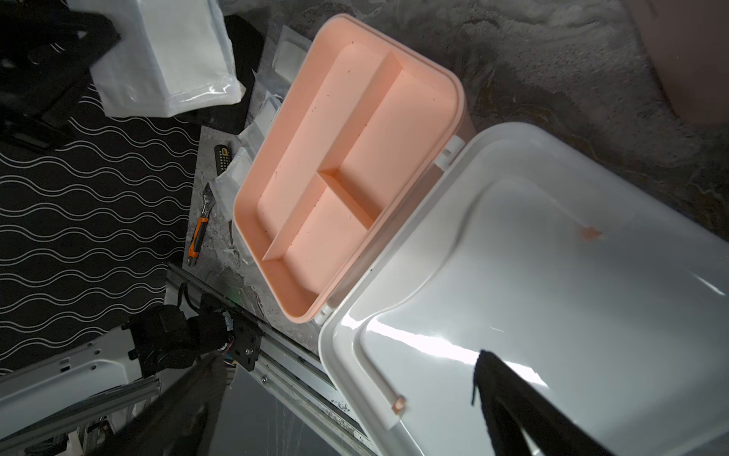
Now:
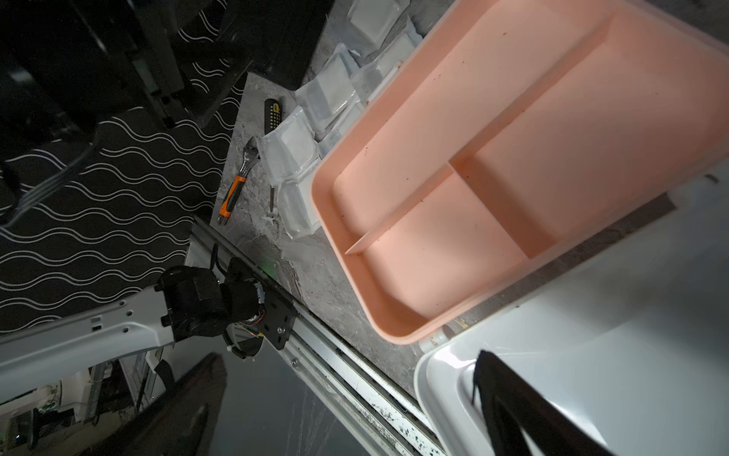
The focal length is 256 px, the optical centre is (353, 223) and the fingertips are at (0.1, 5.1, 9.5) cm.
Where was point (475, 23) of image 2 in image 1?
[331, 66]
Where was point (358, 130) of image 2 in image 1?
[262, 159]
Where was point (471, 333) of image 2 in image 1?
[352, 300]
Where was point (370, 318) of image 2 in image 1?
[282, 308]
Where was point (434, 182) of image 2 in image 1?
[317, 189]
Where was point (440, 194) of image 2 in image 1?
[325, 198]
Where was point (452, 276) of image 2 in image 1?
[337, 260]
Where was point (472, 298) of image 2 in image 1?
[340, 270]
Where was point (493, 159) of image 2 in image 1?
[352, 164]
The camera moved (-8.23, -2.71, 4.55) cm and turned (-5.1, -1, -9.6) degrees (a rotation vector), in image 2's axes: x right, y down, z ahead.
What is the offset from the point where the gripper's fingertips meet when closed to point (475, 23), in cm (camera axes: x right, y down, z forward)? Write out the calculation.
Match in image 1: (331, 66)
Lens distortion: small
Without the rotation = (331, 66) rotated by (5.1, 1, 9.6) degrees = (364, 32)
Disparity in x = 364 - 475 = -111 px
Pixels from centre = 364 - 353 = 11 px
Depth = (focal length × move right - pixels from centre × move ahead) / disparity = (256 × (-8.23) - 11 × 4.55) / (-111) = (-2106.88 - 50.05) / (-111) = -2156.93 / (-111) = 19.4 cm
Right of the camera ≈ 9.4 cm
Down from the camera ≈ -14.1 cm
Offset = (right, down, depth) - fingertips = (9.4, -14.1, 19.4) - (0.1, 5.1, 9.5) = (9.3, -19.2, 9.9) cm
Is that point where the fingertips would close? no
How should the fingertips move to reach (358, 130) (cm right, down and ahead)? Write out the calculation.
Match in image 1: (262, 159)
Lens distortion: small
Without the rotation = (262, 159) rotated by (5.1, 1, 9.6) degrees = (279, 120)
Disparity in x = 279 - 358 = -79 px
Pixels from centre = 279 - 353 = -74 px
Depth = (focal length × move right - pixels from centre × move ahead) / disparity = (256 × (-8.23) - (-74) × 4.55) / (-79) = (-2106.88 - (-336.7)) / (-79) = -1770.18 / (-79) = 22.4 cm
Right of the camera ≈ 0.5 cm
Down from the camera ≈ -7.6 cm
Offset = (right, down, depth) - fingertips = (0.5, -7.6, 22.4) - (0.1, 5.1, 9.5) = (0.4, -12.7, 12.9) cm
Is that point where the fingertips would close? no
